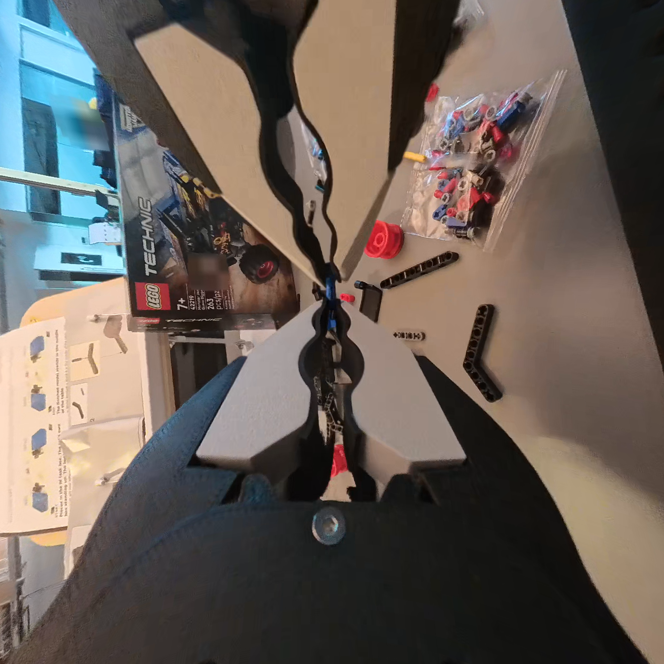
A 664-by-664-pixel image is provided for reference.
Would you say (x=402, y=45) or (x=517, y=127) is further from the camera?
(x=517, y=127)

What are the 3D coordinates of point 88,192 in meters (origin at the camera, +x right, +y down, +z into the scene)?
(-4.340, -2.492, 4.963)

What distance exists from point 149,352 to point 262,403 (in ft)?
1.163

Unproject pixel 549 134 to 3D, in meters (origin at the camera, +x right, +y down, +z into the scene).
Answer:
(0.122, -0.111, 0.157)

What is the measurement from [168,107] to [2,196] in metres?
7.671

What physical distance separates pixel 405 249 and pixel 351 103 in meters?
0.176

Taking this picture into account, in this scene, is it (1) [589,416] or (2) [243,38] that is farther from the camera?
(1) [589,416]

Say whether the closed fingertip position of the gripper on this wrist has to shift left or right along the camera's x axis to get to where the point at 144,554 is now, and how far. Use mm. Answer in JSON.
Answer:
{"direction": "left", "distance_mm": 31}

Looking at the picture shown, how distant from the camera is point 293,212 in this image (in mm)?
103

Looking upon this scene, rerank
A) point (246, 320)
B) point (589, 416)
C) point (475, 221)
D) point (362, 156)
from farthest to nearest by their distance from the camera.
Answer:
point (246, 320) > point (475, 221) > point (589, 416) > point (362, 156)

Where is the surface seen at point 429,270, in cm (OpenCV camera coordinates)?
(7.6, -4.8, 21.6)

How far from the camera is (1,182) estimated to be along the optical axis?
186.47 inches

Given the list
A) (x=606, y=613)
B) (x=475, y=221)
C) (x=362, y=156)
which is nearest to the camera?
(x=606, y=613)

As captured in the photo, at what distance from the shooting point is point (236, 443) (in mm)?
67

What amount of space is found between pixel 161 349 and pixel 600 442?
439mm

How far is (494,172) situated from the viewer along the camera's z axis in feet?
0.578

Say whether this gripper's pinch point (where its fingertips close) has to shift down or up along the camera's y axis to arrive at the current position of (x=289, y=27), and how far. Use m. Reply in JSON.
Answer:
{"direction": "up", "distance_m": 0.076}

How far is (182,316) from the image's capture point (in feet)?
1.002

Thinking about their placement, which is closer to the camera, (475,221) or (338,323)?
(338,323)

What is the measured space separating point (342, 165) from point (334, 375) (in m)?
0.251

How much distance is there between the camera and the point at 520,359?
17.5 cm

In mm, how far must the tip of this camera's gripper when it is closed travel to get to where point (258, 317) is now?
238

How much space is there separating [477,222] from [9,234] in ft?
25.011

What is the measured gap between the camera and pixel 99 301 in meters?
0.396

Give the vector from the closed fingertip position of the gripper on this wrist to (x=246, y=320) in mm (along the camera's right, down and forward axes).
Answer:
(-111, 0, 209)

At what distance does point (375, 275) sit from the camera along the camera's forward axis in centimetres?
27.0

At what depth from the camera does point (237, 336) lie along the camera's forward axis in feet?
1.977
